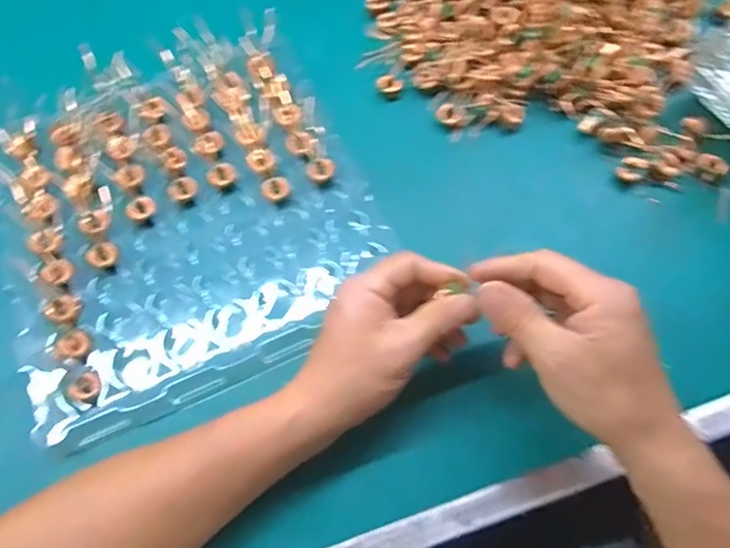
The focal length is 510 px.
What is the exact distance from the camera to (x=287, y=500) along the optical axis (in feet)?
1.154

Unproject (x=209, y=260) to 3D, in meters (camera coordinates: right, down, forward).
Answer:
(-0.127, -0.011, 0.404)

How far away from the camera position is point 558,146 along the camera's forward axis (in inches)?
17.64

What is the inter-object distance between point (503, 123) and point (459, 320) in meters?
0.216

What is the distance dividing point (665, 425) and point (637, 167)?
24.2 centimetres

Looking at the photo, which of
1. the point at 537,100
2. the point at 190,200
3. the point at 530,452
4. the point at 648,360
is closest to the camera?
the point at 648,360

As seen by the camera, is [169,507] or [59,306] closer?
[169,507]

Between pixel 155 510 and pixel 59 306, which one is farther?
pixel 59 306

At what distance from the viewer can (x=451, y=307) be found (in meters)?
0.322

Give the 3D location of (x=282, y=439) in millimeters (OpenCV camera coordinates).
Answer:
(-49, 99, 303)

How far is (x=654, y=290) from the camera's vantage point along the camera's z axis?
400 mm

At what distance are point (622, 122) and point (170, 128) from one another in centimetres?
38.8

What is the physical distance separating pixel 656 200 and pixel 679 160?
0.123 feet

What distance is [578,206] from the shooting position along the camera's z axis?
0.433 meters

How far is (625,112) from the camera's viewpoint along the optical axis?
1.435 feet

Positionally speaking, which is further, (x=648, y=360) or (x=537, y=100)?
(x=537, y=100)

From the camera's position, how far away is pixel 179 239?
40.8cm

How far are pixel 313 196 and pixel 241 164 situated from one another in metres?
0.068

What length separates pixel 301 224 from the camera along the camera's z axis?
411mm

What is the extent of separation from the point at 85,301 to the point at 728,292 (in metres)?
0.484

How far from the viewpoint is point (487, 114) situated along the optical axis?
0.446 metres

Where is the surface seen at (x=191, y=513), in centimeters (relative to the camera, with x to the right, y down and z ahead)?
(-9.9, 13.6, 28.6)

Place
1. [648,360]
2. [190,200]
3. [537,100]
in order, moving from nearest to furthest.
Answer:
1. [648,360]
2. [190,200]
3. [537,100]
